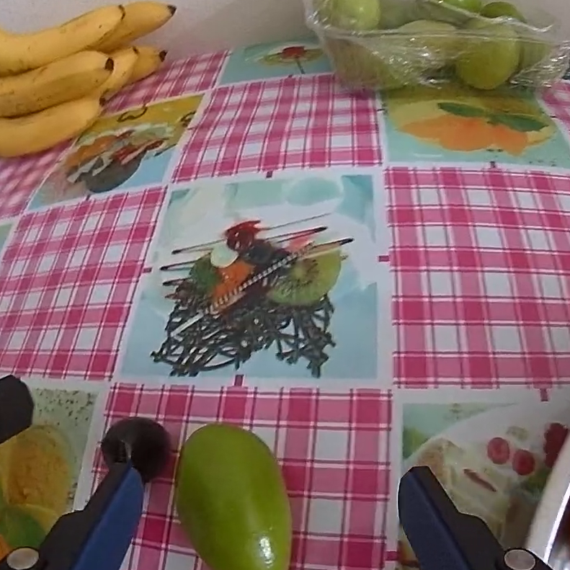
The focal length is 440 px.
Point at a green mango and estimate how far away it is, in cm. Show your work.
Position in the image: (234, 506)
Opposite edges: (174, 508), (290, 508)
Apparent size = 290 - 174 = 116 px
Actual size: about 3.6 cm
Distance = focal length * actual size / apparent size = 440 * 3.6 / 116 = 13.7 cm
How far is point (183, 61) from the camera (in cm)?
34.5
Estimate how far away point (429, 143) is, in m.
0.218
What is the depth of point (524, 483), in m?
0.134
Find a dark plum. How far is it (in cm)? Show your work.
Position in the image: (137, 445)
Opposite edges: (105, 433), (168, 460)
Apparent size = sqrt((168 - 105)^2 + (460 - 433)^2) = 69 px
Actual size: about 2.6 cm
Distance = focal length * actual size / apparent size = 440 * 2.6 / 69 = 16.6 cm
